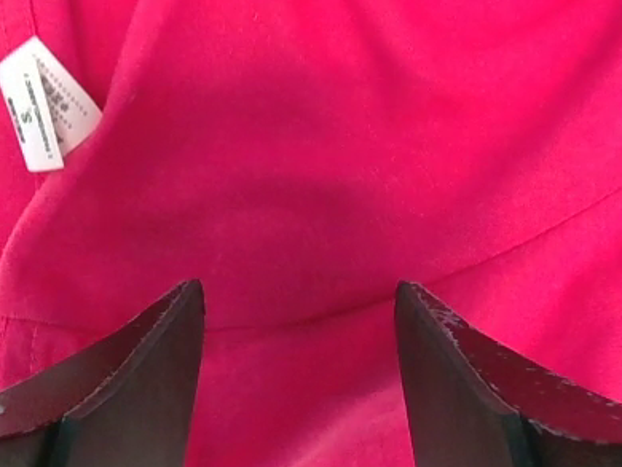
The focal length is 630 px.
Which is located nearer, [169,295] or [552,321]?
[169,295]

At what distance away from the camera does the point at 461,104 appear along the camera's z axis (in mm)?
158

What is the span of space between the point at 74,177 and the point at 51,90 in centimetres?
2.3

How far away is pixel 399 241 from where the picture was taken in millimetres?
157

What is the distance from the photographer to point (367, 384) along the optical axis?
0.160 meters

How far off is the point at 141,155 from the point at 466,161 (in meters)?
0.083

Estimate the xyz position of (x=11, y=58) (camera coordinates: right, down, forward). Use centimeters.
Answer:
(-7.6, -4.5, 15.7)

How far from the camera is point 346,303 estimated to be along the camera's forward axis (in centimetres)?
16.2

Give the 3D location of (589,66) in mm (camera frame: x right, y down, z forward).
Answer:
(70, -42, 156)

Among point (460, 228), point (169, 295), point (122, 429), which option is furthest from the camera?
point (460, 228)

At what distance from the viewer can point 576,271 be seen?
0.516ft

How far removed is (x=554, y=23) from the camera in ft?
0.521

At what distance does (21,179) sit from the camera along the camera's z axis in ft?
0.544

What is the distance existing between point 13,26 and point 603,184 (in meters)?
0.157

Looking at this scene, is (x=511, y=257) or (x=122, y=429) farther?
(x=511, y=257)

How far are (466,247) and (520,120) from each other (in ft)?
0.116

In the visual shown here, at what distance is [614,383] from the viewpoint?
0.520 feet
